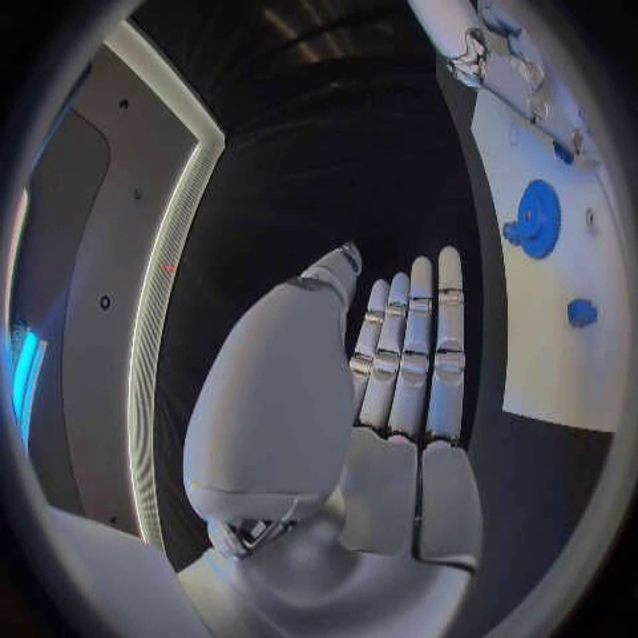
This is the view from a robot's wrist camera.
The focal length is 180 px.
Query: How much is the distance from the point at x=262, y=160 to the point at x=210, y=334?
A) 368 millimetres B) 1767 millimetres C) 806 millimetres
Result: C
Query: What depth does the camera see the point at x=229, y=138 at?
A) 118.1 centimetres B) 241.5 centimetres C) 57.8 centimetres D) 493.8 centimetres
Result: A
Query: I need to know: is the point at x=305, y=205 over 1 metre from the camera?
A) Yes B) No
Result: B
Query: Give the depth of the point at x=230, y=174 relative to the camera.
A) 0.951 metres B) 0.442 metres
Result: A
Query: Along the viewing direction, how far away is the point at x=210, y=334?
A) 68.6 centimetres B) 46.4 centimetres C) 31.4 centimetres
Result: A
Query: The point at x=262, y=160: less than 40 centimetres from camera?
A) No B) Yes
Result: A
